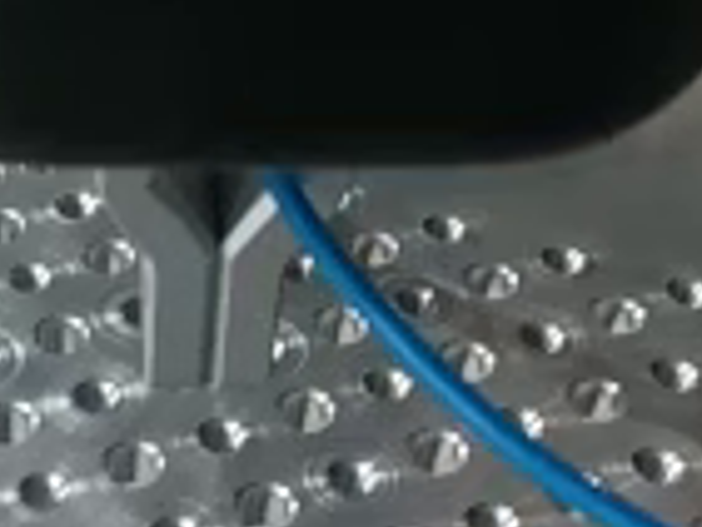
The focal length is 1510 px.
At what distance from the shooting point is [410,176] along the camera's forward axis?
0.909 ft

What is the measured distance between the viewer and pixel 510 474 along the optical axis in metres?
0.23

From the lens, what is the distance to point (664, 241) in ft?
0.90

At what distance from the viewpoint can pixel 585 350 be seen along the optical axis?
0.820ft

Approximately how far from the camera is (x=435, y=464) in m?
0.23

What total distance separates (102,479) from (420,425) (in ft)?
0.16

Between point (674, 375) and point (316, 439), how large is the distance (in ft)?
0.20

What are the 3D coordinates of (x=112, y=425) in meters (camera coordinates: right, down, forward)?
(-0.035, 0.024, 0.223)

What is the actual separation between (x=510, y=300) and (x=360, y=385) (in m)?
0.03

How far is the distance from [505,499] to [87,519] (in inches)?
2.37

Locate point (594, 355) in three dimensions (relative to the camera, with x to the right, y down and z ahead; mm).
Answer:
(38, 15, 250)

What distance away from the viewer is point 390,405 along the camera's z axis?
0.23 meters

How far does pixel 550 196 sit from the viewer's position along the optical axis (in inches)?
10.95

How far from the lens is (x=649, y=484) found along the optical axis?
0.23m

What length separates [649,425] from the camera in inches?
9.44

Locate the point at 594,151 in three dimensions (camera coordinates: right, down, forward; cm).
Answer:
(4.4, -2.0, 28.9)
